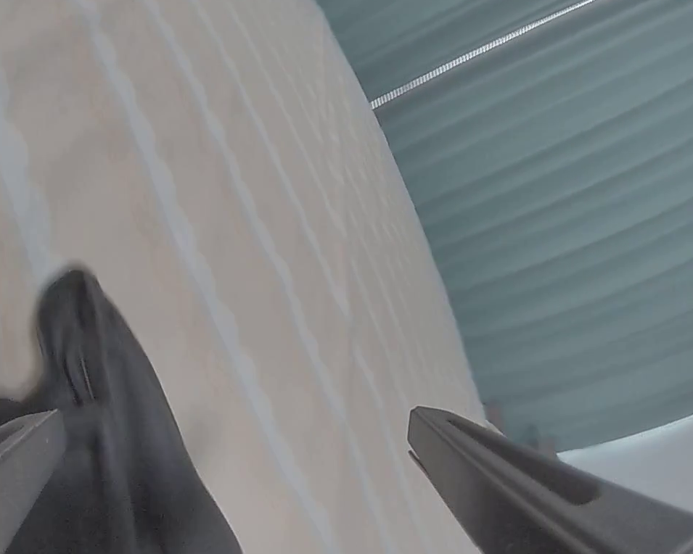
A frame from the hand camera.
Operator: Is point (273, 195) less than 2 ft from the camera?
Robot: yes
Operator: Please determine how far apart point (273, 195) and point (574, 258) are. [feet] No need to be exact. Digits only.
Robot: 5
Operator: Point (120, 96) and point (431, 284): which is further from the camera?
Robot: point (431, 284)
Operator: What distance is there between point (120, 96) and point (422, 120)? [feet] No need to be exact. Digits only.
Robot: 4
Operator: distance from camera to point (422, 120)? [feet] No need to be exact. Digits only.
Robot: 4
